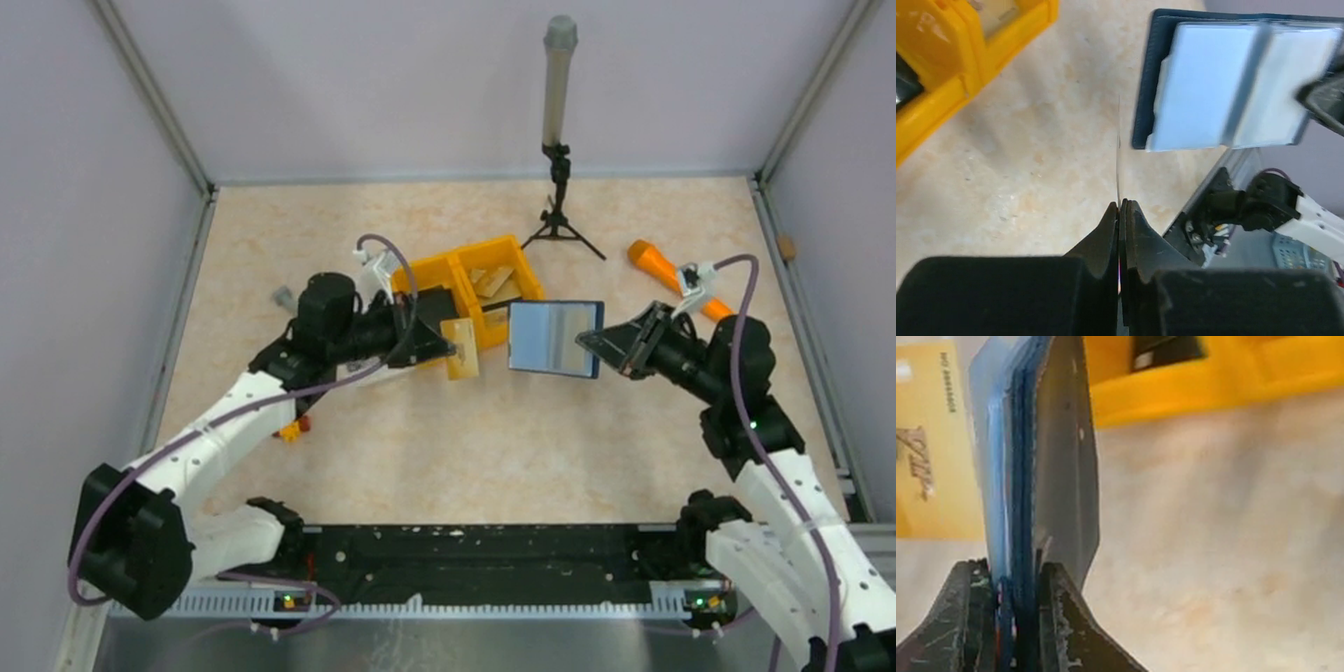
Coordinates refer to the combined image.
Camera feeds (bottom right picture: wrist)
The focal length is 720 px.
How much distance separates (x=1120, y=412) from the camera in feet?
1.405

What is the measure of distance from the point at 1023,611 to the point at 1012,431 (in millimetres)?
30

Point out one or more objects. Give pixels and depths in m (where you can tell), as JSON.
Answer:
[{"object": "holder", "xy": [1044, 447]}, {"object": "card", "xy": [916, 464], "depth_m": 0.298}]

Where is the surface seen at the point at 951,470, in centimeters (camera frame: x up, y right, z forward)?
(1.4, -7.1, 29.4)

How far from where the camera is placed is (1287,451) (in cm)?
38.7

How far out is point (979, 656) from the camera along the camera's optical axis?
92 millimetres

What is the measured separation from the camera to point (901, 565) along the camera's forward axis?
0.626 m

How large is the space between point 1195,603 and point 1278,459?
8.9 centimetres

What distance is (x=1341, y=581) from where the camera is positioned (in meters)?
0.347

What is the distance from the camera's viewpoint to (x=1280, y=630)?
1.185 feet

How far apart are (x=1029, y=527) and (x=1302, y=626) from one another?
26.1cm

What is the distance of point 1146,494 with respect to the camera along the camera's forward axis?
17.56 inches

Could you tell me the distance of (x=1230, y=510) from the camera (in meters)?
0.400

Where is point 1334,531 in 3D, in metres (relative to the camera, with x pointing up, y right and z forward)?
(-0.013, 0.101, 0.356)
